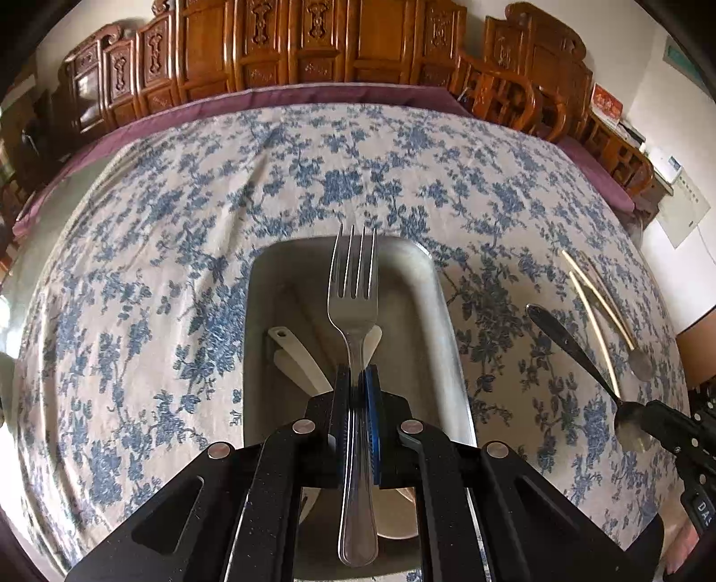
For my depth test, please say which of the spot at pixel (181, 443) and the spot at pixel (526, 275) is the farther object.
The spot at pixel (526, 275).
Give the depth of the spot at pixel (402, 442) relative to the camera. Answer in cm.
About 7.4 cm.
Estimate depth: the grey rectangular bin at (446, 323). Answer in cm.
About 16.1 cm.
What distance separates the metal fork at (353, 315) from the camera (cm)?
About 14.5 cm.
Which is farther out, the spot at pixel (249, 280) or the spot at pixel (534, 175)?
The spot at pixel (534, 175).
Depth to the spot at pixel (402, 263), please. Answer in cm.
About 20.2 cm.
